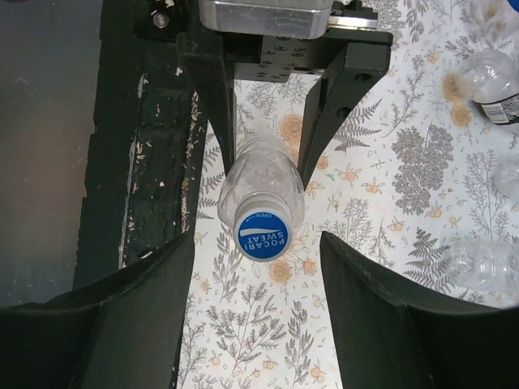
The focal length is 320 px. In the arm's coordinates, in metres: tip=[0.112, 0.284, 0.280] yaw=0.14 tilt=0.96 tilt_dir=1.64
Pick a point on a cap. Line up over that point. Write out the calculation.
Cap: pixel (262, 219)
Spot straight below the gripper: (255, 238)
Gap right in the image ~ 0.003 m
Gap up in the image ~ 0.010 m
Image right, in the arm's axes = (cos(yaw), sin(yaw)) = (cos(0.14), sin(0.14)) = (0.990, 0.140)
Image up, in the arm's axes = (-sin(yaw), cos(yaw)) = (-0.140, 0.990)
Move = gap right * image right + gap up * image up = 0.003 * (0.990, 0.140) + 0.010 * (-0.140, 0.990) = (0.002, 0.010) m
Target = tip + move = (0.112, 0.284) + (0.002, 0.010) = (0.114, 0.294) m
Distance to move = sqrt(0.002**2 + 0.010**2) = 0.010 m
Lined up to begin with (within 0.02 m)? 0.010 < 0.02, so yes
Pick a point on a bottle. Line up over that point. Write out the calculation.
Bottle: pixel (262, 196)
Spot straight below the gripper: (255, 238)
Gap right in the image ~ 0.006 m
Gap up in the image ~ 0.023 m
Image right, in the arm's axes = (cos(yaw), sin(yaw)) = (cos(0.14), sin(0.14)) = (0.990, 0.140)
Image up, in the arm's axes = (-sin(yaw), cos(yaw)) = (-0.140, 0.990)
Move = gap right * image right + gap up * image up = 0.006 * (0.990, 0.140) + 0.023 * (-0.140, 0.990) = (0.003, 0.024) m
Target = tip + move = (0.112, 0.284) + (0.003, 0.024) = (0.115, 0.308) m
Distance to move = sqrt(0.003**2 + 0.024**2) = 0.024 m
Lined up to begin with (within 0.02 m)? 0.024 >= 0.02, so no
